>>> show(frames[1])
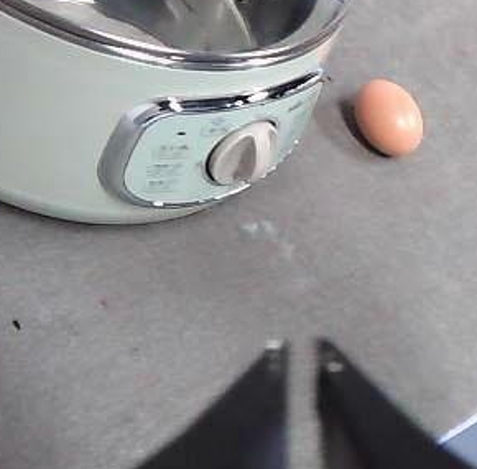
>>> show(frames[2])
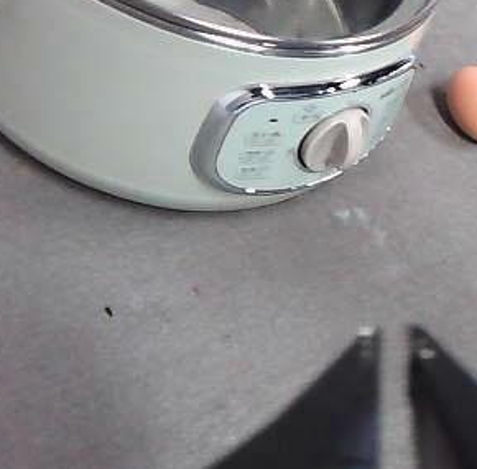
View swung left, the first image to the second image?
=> Yes
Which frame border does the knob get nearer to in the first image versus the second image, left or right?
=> Left
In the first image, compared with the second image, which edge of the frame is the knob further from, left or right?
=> Right
